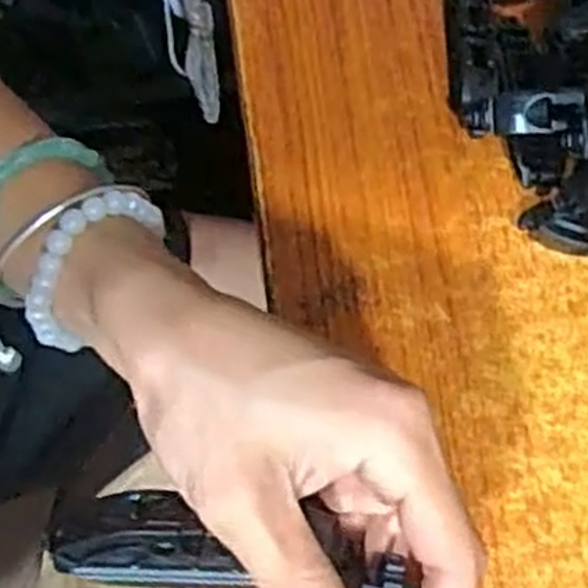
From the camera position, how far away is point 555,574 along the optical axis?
0.338 metres

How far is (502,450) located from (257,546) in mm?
143

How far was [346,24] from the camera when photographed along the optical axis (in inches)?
16.61

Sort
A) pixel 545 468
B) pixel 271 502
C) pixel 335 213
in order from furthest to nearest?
1. pixel 335 213
2. pixel 545 468
3. pixel 271 502

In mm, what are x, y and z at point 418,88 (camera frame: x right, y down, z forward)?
(55, -90, 412)

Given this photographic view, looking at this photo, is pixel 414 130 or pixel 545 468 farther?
pixel 414 130

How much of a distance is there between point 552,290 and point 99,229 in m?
0.186

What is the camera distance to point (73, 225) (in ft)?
0.939

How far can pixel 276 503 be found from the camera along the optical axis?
0.777 feet

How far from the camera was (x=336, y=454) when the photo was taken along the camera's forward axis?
24.1cm

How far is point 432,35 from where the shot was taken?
0.422 m

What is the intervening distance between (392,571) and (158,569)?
62 mm

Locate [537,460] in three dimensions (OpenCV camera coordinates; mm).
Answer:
(89, 61, 353)

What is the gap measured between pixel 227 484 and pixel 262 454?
0.011m

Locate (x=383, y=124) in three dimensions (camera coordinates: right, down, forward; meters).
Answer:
(0.039, -0.073, 0.406)

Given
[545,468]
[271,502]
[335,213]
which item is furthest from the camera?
[335,213]

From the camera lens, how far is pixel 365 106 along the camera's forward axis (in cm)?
40.8

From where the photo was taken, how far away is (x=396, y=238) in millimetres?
387

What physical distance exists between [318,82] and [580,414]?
0.176 metres

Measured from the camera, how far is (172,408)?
247 millimetres

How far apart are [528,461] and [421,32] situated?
19.5 centimetres

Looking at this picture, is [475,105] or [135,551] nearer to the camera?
[135,551]

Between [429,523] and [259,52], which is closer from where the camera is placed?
[429,523]
